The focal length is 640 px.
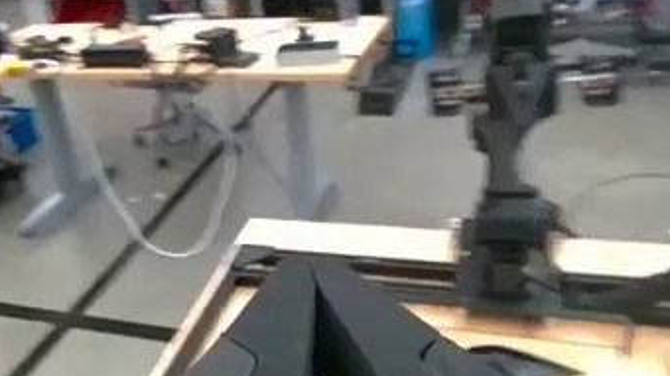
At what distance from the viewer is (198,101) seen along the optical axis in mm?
3326

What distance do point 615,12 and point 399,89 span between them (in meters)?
1.966

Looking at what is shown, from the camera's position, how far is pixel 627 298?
802 mm

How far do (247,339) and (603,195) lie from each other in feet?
9.396

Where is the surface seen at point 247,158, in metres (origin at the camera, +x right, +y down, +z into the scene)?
(-0.454, -0.151, 3.221)

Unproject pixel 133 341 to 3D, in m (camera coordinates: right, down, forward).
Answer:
(-0.670, 0.508, 2.048)

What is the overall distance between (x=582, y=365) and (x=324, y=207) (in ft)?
6.594

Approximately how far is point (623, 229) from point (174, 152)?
2.102 meters

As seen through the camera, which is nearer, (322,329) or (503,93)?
(322,329)

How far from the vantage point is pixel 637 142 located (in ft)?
10.317

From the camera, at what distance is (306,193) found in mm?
2555

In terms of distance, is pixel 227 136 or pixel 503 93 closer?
pixel 503 93

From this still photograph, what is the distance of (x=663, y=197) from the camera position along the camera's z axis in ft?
8.825

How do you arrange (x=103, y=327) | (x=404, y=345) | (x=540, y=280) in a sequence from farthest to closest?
(x=103, y=327)
(x=540, y=280)
(x=404, y=345)

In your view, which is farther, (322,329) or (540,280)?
(540,280)

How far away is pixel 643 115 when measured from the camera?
3.413 meters

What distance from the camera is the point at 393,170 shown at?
118.91 inches

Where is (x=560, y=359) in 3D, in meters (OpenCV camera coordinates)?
(0.252, 0.194, 0.761)

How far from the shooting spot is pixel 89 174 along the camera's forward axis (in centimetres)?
301.9

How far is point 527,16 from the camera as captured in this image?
0.637m

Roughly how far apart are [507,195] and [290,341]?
0.747m

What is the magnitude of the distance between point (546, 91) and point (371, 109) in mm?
1488

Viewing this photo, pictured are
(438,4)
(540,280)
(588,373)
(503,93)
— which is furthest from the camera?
(438,4)
